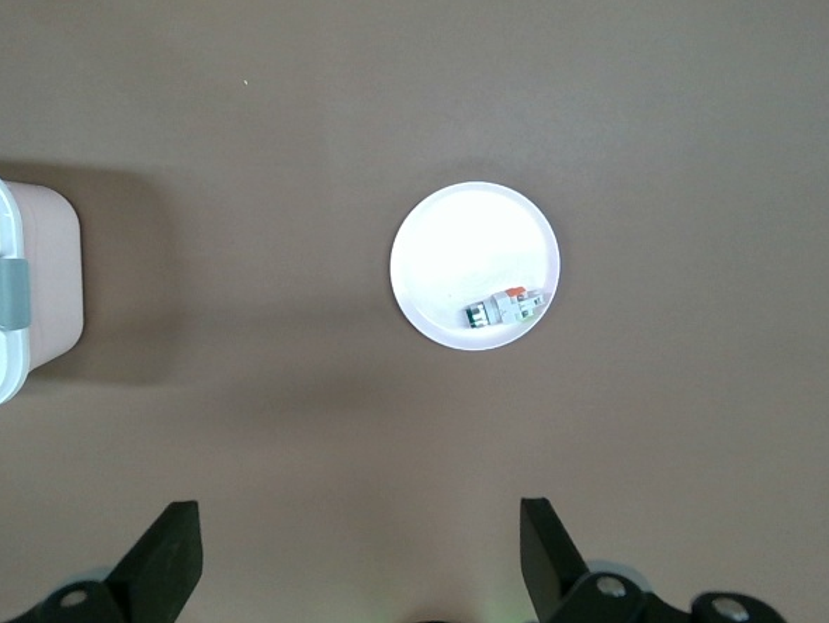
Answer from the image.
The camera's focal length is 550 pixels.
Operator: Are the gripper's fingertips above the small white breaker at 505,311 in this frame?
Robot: No.
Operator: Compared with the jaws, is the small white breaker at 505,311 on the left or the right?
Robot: Looks like right.
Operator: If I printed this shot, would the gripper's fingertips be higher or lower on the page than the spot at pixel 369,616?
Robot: The gripper's fingertips are higher in the shot.
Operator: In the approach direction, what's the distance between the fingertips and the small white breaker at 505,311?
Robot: About 41.8 cm.
